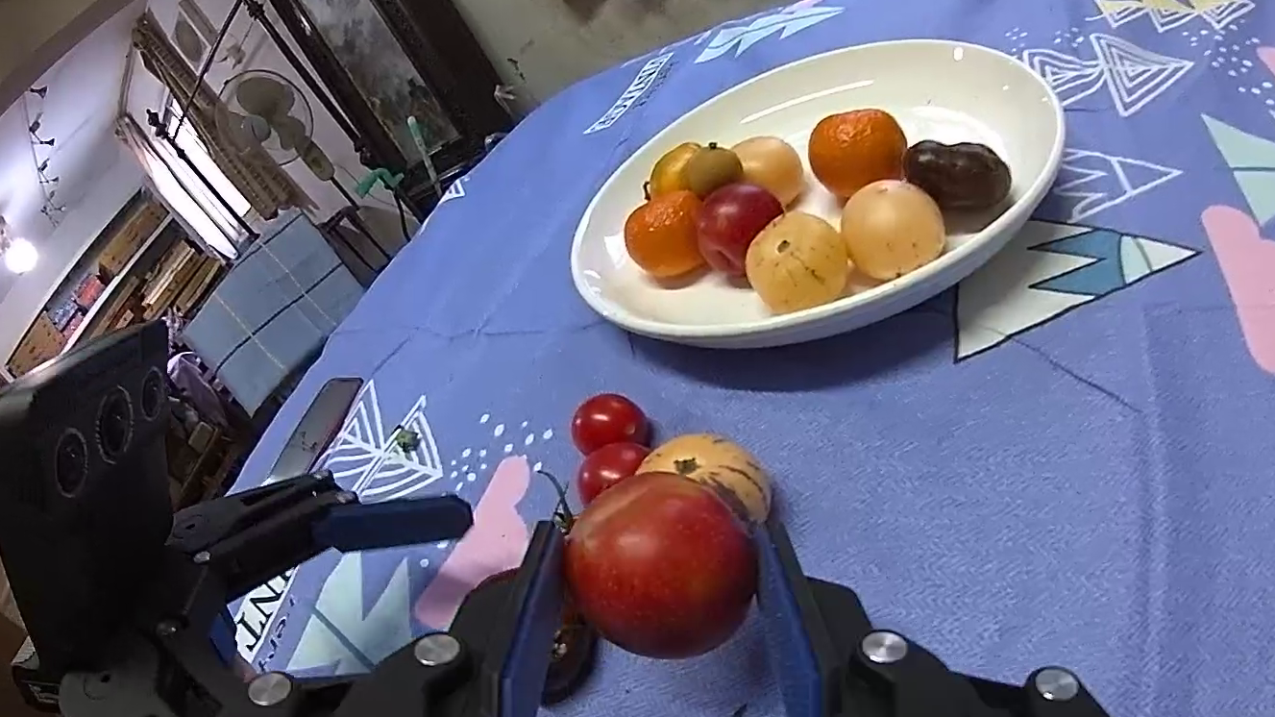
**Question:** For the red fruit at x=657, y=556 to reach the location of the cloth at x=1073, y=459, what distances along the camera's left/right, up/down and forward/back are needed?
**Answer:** 11.9 centimetres right / 1.0 centimetres up / 3.6 centimetres forward.

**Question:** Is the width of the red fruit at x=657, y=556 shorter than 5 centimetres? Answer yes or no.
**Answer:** Yes.

